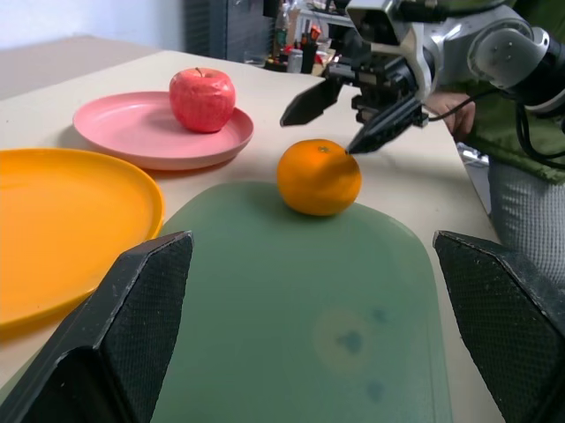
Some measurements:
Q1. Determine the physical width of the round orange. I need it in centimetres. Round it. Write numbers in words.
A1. Seven centimetres.

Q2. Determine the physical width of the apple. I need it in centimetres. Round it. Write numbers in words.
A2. Eight centimetres.

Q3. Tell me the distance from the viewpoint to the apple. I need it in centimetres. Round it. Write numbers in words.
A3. Forty centimetres.

